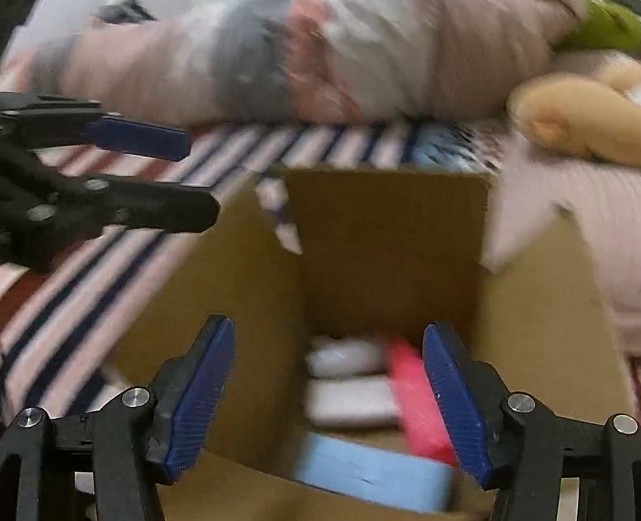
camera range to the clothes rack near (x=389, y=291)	no clothes rack in this image
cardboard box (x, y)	(x=387, y=239)
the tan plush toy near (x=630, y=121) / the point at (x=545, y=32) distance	260 millimeters
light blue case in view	yes
